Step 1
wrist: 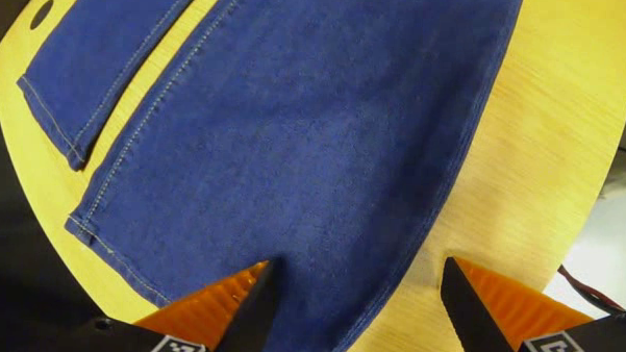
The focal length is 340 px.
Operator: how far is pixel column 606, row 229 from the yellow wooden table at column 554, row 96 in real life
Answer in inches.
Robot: 45
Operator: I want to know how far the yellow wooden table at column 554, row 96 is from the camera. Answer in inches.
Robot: 6
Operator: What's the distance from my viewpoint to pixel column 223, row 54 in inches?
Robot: 8
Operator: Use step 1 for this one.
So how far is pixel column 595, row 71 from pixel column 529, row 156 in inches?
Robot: 3
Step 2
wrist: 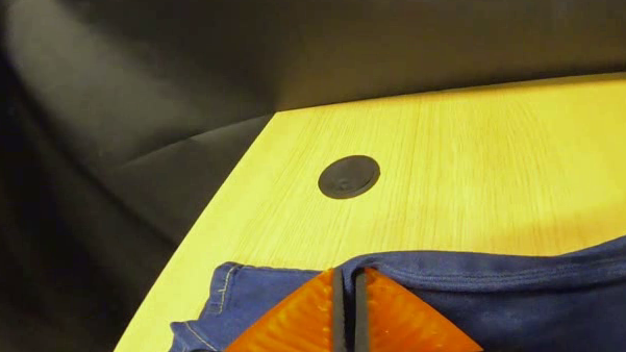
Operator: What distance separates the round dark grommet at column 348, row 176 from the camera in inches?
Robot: 11
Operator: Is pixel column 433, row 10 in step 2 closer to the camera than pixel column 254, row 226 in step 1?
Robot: No
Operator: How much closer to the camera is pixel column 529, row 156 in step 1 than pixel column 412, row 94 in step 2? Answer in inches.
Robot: 7
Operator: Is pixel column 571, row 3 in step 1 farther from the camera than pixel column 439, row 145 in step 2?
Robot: No
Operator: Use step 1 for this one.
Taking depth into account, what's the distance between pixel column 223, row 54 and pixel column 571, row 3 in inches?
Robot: 9
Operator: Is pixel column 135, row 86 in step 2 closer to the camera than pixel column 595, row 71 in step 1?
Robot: No
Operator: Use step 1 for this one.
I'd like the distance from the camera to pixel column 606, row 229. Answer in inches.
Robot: 32
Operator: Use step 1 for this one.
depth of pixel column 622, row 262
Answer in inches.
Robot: 30
